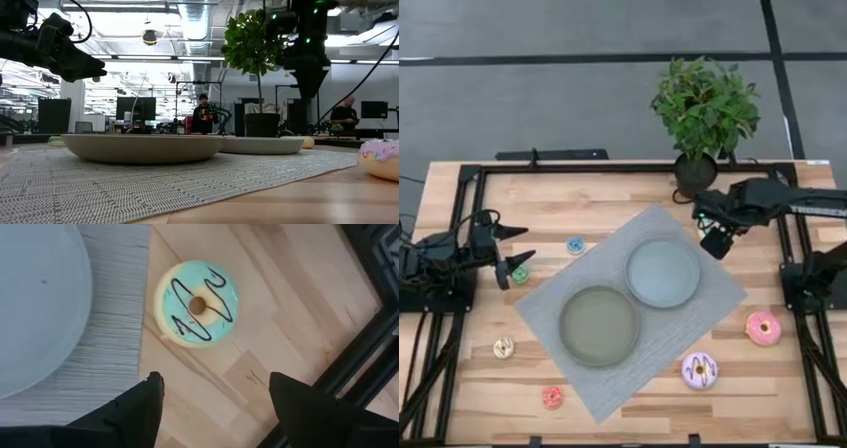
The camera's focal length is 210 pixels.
The alignment correction needed for the yellow-green donut located at (197, 304) in the gripper's frame is 0.4 inches to the left and 0.8 inches up.
I need to move sideways to line up with the black frame rail located at (374, 336), and the move is 8.4 inches to the right.
The scene depth at the black frame rail located at (374, 336) is 10.5 inches.
Measured along the approach axis, the fingertips are short of the yellow-green donut located at (197, 304) by 4.1 inches.
